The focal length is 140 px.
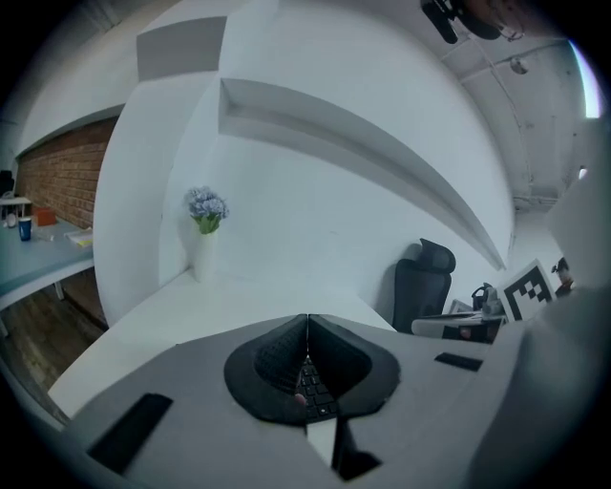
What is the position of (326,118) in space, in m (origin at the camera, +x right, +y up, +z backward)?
(0.077, 0.505, -0.477)

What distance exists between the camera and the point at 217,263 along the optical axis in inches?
21.21

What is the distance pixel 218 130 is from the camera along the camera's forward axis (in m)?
0.44

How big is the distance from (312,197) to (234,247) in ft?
1.26

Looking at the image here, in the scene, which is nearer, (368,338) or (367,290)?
(368,338)

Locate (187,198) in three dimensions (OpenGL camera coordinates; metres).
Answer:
(-0.412, 0.154, -0.401)

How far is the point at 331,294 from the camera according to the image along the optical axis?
25.27 inches

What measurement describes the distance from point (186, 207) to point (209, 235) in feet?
0.46

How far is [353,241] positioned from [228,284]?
1.855ft

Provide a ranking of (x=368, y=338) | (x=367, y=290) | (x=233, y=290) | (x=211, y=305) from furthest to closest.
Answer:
(x=367, y=290) → (x=233, y=290) → (x=211, y=305) → (x=368, y=338)

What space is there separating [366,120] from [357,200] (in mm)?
335

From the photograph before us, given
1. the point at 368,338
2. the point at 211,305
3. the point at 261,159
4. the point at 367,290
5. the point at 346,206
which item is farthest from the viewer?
the point at 367,290

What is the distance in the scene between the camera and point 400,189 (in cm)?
68.1

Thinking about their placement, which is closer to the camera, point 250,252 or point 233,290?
point 233,290

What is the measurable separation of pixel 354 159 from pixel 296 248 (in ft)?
1.62

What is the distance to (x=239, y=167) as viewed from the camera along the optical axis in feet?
1.64

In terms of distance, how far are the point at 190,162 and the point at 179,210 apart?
162mm

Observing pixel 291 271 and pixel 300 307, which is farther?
pixel 291 271

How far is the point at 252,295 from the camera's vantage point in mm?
467

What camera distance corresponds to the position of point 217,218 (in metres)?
0.41

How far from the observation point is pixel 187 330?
9.09 inches

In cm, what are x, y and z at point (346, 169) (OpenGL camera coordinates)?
(17.5, 33.1, -59.7)

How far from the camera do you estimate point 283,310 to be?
1.414 feet
